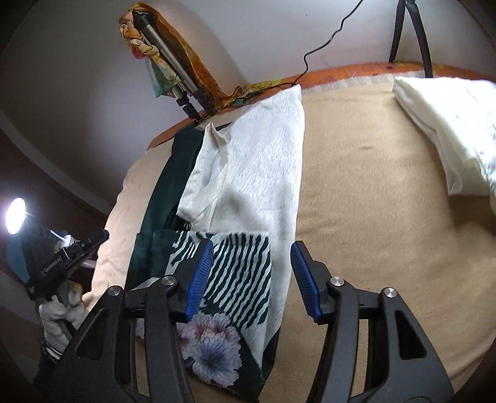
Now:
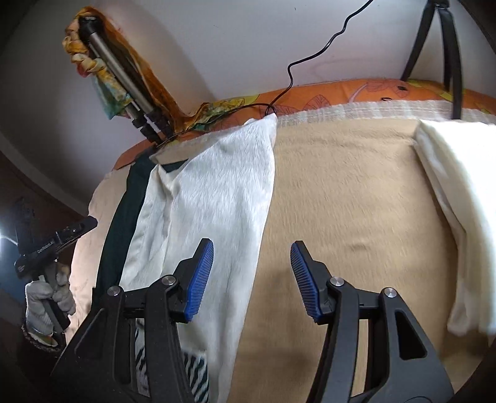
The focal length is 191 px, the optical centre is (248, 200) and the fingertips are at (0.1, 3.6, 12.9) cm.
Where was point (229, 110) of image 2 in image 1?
[260, 90]
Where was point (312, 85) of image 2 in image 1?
[322, 70]
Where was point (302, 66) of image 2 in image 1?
[314, 55]
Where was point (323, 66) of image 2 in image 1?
[330, 55]
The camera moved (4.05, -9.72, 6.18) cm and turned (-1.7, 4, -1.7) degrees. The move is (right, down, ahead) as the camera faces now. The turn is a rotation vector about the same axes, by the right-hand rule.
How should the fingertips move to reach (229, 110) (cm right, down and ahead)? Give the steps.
Match in image 1: (260, 90)
Lens distortion: too large to triangulate
Depth: about 29.8 cm
Right of the camera: about -3.2 cm
Down from the camera: about -15.3 cm
Offset = (right, down, depth) - fingertips = (-3.2, -15.3, 29.8) - (0.1, 3.6, 12.9) = (-3.3, -18.9, 16.9) cm
If I closed now, would that point be between the fingertips? no
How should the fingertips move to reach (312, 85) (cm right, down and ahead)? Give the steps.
Match in image 1: (322, 70)
Lens distortion: too large to triangulate
Depth: about 24.4 cm
Right of the camera: about 9.7 cm
Down from the camera: about -17.8 cm
Offset = (right, down, depth) - fingertips = (9.7, -17.8, 24.4) - (0.1, 3.6, 12.9) = (9.6, -21.4, 11.5) cm
If I closed now, would that point be between the fingertips? no
